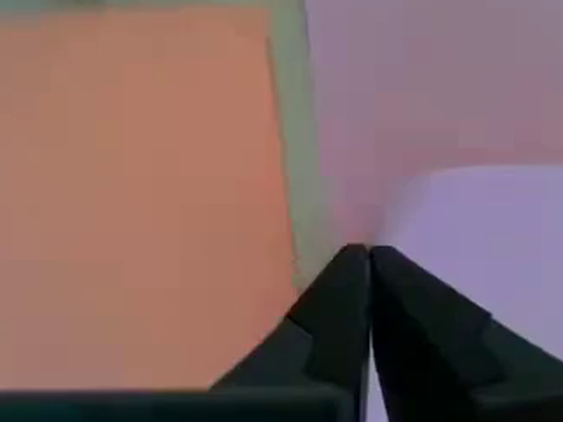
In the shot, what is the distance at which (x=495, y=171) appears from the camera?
22.5cm

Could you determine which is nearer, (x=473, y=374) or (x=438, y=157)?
(x=473, y=374)

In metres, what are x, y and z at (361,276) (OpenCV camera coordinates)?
(0.013, 0.010, 0.088)

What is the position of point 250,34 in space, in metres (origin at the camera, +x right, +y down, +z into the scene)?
(-0.012, -0.072, 0.229)

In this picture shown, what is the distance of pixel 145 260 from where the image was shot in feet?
0.675

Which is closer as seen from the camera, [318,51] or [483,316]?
[483,316]

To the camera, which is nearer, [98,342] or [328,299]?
[328,299]

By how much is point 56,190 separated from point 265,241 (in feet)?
0.254

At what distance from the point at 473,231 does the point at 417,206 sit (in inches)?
0.96

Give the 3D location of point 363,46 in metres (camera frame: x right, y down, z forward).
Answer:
(0.035, -0.069, 0.232)

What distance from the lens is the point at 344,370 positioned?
61 mm

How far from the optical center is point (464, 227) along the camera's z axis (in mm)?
219

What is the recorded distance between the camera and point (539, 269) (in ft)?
0.716

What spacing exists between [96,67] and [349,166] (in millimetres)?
105

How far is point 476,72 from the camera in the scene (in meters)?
0.234

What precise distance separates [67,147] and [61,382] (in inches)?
3.25

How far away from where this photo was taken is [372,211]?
8.55 inches

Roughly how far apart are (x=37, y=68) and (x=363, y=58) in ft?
0.419

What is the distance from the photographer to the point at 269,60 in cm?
22.7

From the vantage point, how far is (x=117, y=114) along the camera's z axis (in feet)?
0.711

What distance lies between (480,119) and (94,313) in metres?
0.167
